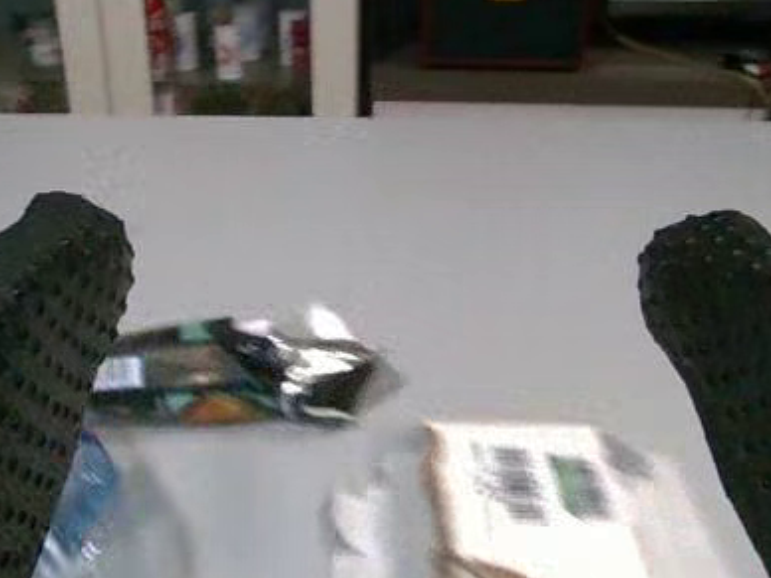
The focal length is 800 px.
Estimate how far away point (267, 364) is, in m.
0.294
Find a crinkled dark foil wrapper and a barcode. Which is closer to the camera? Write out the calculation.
Crinkled dark foil wrapper: at (227, 374), depth ≈ 28.9 cm
Barcode: at (513, 483), depth ≈ 23.3 cm
Depths: 23.3 < 28.9
Closer to the camera: barcode
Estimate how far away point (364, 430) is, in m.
0.289
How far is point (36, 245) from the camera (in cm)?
8.0
